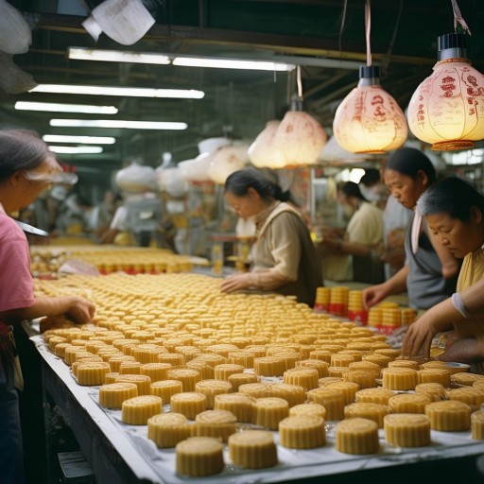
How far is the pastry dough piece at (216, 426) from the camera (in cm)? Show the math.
Edges: (194, 426), (237, 426)
Actual size ≈ 13.4 cm
Size in pixels = 237 − 194 = 43 px
Focal length ≈ 630 px
Depth = focal length × actual size ÷ size in pixels = 630 × 13.4 ÷ 43 = 196.3 cm
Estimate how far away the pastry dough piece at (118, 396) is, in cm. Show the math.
Edges: (98, 395), (137, 395)
Actual size ≈ 14.7 cm
Size in pixels = 137 − 98 = 39 px
Depth = focal length × actual size ÷ size in pixels = 630 × 14.7 ÷ 39 = 237.5 cm
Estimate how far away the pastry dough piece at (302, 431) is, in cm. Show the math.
Edges: (278, 431), (325, 431)
Actual size ≈ 14.1 cm
Size in pixels = 325 − 278 = 47 px
Depth = focal length × actual size ÷ size in pixels = 630 × 14.1 ÷ 47 = 189.0 cm
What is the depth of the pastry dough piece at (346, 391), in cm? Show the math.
Edges: (330, 382), (353, 402)
Actual size ≈ 11.2 cm
Size in pixels = √((353 − 330)² + (402 − 382)²) = 30 px
Depth = focal length × actual size ÷ size in pixels = 630 × 11.2 ÷ 30 = 235.2 cm
